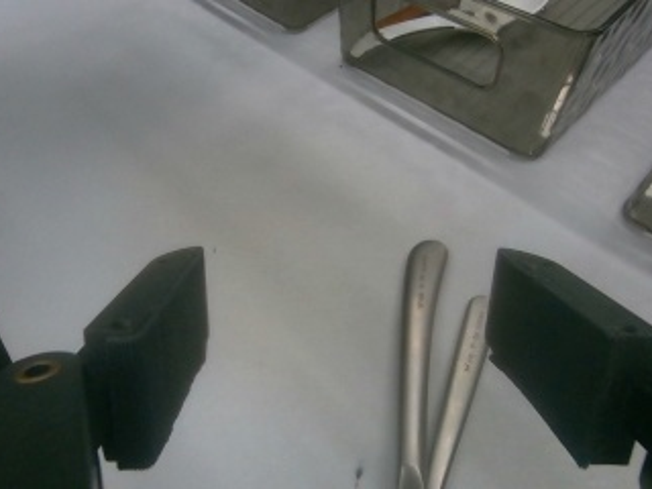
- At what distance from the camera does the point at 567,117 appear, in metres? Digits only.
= 0.237
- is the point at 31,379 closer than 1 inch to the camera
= no
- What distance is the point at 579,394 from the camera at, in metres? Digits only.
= 0.074
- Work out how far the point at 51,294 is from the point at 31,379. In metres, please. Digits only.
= 0.195
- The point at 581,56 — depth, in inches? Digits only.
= 7.6
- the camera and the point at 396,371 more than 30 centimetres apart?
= no
